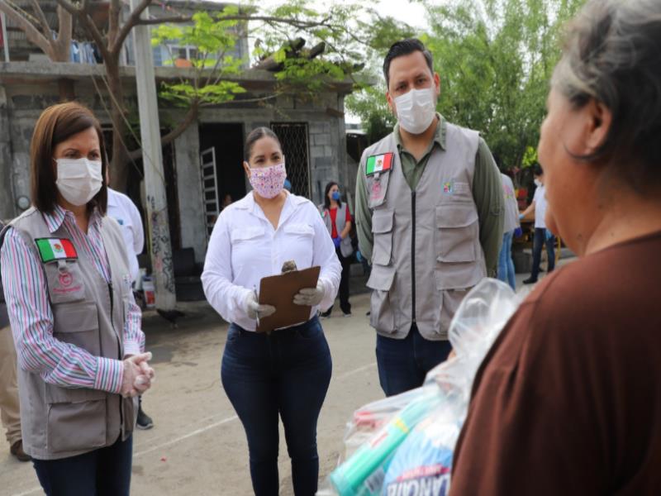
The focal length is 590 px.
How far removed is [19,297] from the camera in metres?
1.88

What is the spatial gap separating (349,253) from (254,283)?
17.7 feet

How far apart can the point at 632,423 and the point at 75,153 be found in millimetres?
1987

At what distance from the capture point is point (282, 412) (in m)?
2.69

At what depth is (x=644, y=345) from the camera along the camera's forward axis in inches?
26.9

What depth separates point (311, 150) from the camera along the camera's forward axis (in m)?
11.2

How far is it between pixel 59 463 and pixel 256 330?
0.89 m

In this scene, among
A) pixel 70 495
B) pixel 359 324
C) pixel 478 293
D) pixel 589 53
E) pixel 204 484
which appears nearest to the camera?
pixel 589 53

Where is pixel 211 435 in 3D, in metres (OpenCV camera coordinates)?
(-0.83, 1.31, 4.13)

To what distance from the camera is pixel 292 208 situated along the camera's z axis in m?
2.79

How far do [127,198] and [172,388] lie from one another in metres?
1.71

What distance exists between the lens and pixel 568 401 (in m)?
0.69

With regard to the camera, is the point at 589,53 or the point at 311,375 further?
the point at 311,375

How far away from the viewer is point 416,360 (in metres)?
2.50

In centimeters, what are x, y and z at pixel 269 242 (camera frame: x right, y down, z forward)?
(-28, -2, 269)

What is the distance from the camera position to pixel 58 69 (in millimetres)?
8570

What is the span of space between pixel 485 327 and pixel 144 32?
25.5 feet

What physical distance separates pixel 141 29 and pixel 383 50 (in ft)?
11.4

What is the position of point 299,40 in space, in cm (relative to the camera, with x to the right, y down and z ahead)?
(-47, -313, 890)

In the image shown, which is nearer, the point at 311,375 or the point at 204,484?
the point at 311,375

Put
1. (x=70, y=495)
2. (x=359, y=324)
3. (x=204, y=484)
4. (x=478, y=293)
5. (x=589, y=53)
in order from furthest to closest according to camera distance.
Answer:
(x=359, y=324)
(x=204, y=484)
(x=70, y=495)
(x=478, y=293)
(x=589, y=53)

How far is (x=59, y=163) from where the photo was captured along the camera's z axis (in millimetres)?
2072

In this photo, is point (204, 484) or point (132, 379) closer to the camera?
point (132, 379)
